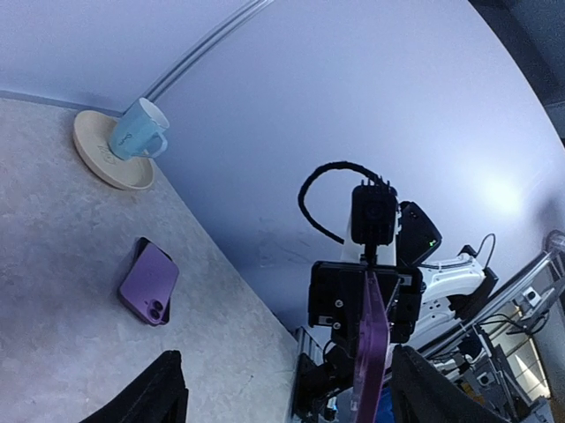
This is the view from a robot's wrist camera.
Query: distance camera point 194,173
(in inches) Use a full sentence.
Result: Relative to the camera, point 194,173 sits at a depth of 30.6 in.
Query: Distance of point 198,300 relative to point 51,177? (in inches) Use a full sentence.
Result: Point 198,300 lies at a distance from point 51,177 of about 12.2 in.
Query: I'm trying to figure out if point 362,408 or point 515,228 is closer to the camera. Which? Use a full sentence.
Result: Measured from the camera, the closer of point 362,408 and point 515,228 is point 362,408.
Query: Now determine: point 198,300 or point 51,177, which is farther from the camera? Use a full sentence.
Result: As for point 198,300 and point 51,177, the farther away is point 198,300.
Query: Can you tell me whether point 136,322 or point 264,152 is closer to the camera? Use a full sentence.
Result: Comparing point 136,322 with point 264,152, the nearer to the camera is point 136,322.
